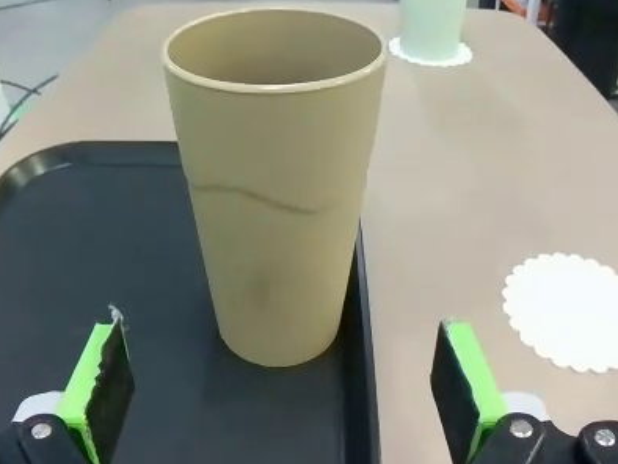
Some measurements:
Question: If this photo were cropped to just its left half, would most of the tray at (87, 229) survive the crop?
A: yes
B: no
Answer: A

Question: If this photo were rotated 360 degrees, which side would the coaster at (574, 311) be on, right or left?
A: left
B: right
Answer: B

